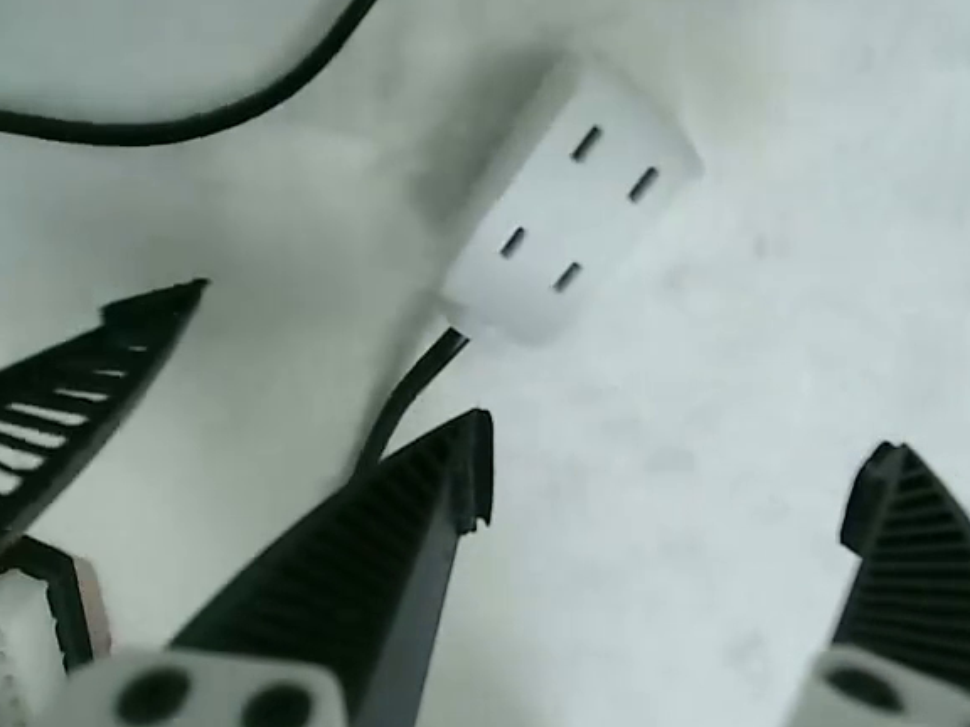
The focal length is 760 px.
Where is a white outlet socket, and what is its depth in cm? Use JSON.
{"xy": [575, 209], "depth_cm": 14.7}
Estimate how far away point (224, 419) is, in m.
0.175
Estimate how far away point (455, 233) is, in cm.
15.3
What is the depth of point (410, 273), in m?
0.157
